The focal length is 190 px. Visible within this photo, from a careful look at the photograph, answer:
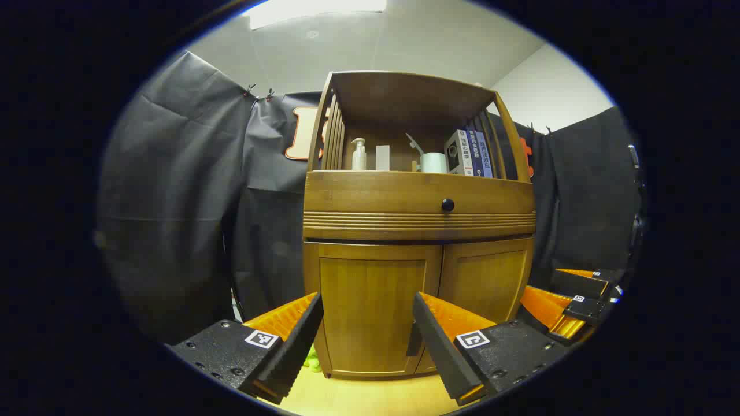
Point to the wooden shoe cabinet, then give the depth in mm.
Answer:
[419,225], 336 mm

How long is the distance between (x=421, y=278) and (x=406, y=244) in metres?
0.087

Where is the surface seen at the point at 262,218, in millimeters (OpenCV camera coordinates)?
(-432, 42, 655)

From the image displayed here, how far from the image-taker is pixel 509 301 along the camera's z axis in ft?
1.106

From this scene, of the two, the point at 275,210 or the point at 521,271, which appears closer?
the point at 521,271

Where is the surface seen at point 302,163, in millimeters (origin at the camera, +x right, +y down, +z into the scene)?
(-305, -236, 780)

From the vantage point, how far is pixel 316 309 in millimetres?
122

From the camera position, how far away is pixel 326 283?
322mm

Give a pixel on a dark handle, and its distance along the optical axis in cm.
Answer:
[412,342], 29.1 cm

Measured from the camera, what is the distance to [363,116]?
727mm

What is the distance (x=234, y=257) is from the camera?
0.534 meters

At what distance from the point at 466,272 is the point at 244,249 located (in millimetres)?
722

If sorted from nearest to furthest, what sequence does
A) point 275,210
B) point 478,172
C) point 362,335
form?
point 362,335, point 478,172, point 275,210

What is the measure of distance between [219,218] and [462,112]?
40.85 inches

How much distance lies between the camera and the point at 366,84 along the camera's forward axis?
51.7cm

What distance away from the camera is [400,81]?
49.1 centimetres

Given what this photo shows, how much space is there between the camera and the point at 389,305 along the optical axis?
12.73 inches

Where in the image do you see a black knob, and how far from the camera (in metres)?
(447, 204), 0.331 metres

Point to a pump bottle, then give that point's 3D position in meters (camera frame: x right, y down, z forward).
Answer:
[358,155], at (-0.038, -0.217, 0.622)

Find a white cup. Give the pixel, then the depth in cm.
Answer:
(433, 163), 52.1 cm

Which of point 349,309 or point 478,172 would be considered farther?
point 478,172

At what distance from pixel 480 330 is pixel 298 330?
101 millimetres
